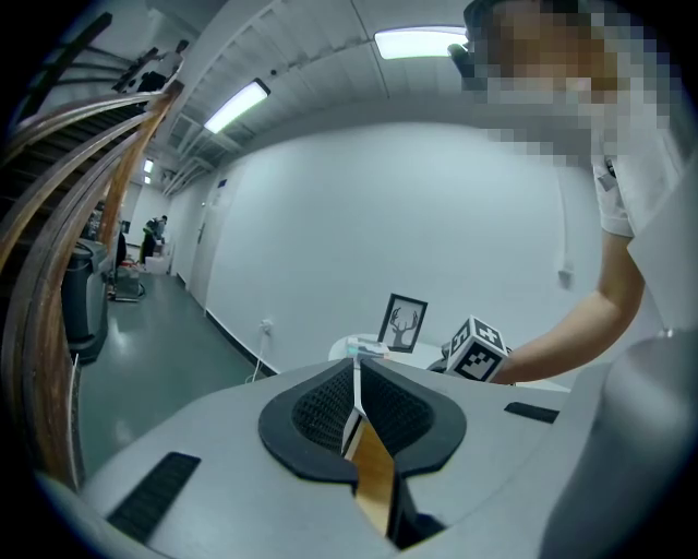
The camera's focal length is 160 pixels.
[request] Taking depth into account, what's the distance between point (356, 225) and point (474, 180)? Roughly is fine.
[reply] 75 centimetres.
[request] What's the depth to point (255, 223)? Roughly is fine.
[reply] 134 centimetres.
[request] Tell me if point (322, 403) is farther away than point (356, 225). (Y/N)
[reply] N.
